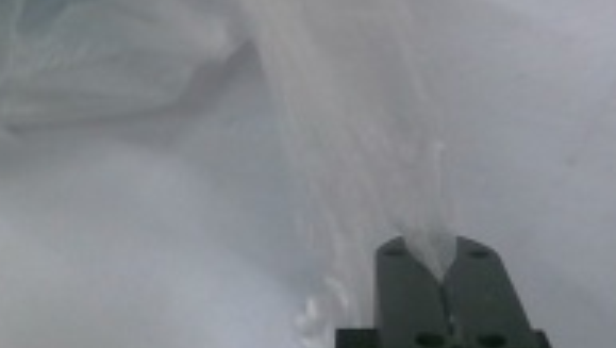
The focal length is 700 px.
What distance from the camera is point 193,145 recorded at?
14.9 cm

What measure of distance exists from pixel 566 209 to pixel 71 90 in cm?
11.2

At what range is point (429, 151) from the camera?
0.133 meters

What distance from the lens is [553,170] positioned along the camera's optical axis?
0.448ft

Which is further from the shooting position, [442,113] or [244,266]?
[442,113]

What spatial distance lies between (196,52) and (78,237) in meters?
0.048

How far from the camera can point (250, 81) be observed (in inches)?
6.22

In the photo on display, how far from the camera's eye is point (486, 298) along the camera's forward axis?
3.40 inches

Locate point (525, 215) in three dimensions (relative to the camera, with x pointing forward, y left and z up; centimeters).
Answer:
(13.2, -4.2, -0.8)

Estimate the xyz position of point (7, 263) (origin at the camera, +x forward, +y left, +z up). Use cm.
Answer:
(14.4, 6.0, -1.8)

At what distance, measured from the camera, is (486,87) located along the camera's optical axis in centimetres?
15.1

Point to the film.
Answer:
(429,247)

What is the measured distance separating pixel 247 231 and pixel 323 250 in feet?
0.050

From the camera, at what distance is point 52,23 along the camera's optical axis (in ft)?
0.558

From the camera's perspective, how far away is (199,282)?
134 mm

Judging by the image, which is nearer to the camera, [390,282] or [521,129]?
[390,282]

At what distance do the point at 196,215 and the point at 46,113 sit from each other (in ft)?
0.170
